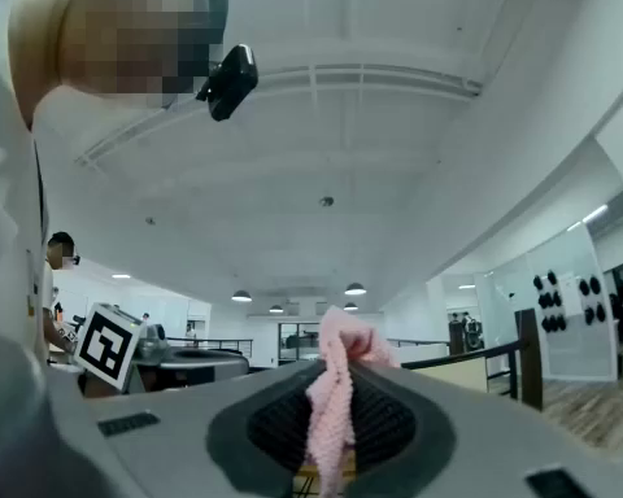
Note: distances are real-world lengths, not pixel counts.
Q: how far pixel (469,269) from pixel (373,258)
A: around 8 feet
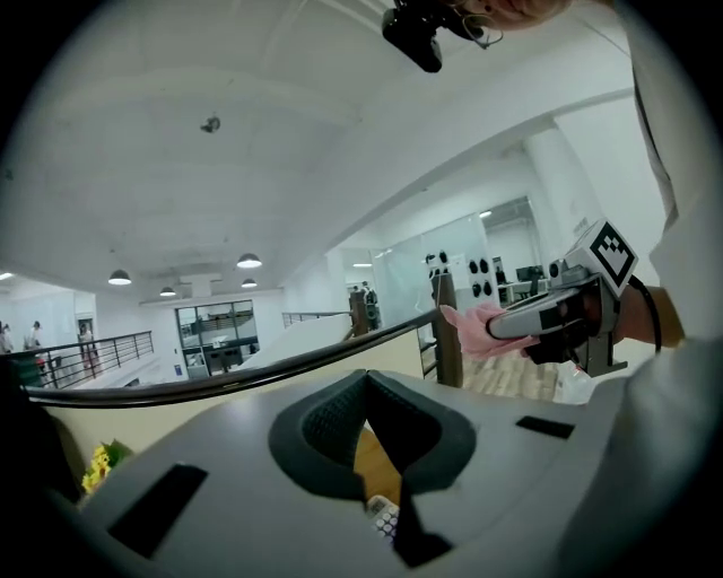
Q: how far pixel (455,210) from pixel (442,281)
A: around 7 feet
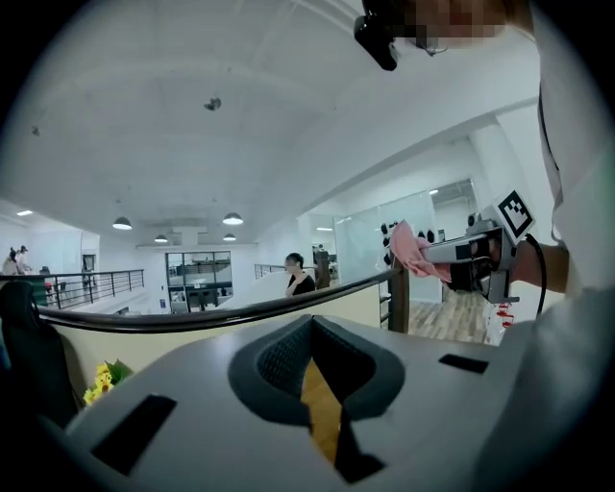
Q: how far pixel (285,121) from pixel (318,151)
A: around 3 feet
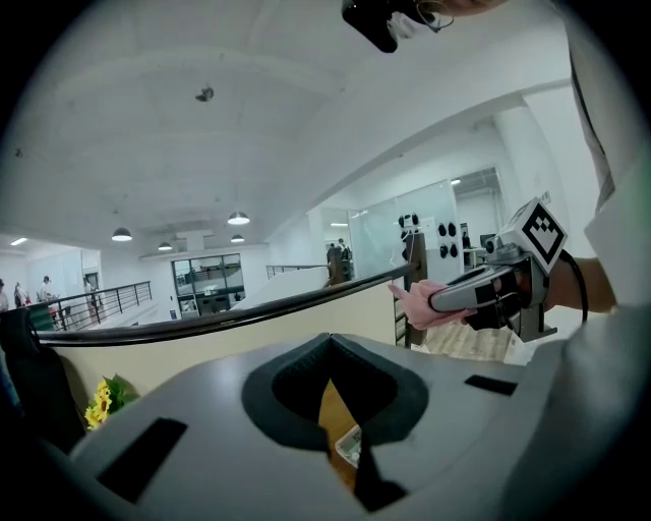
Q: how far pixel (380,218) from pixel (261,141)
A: around 10 feet
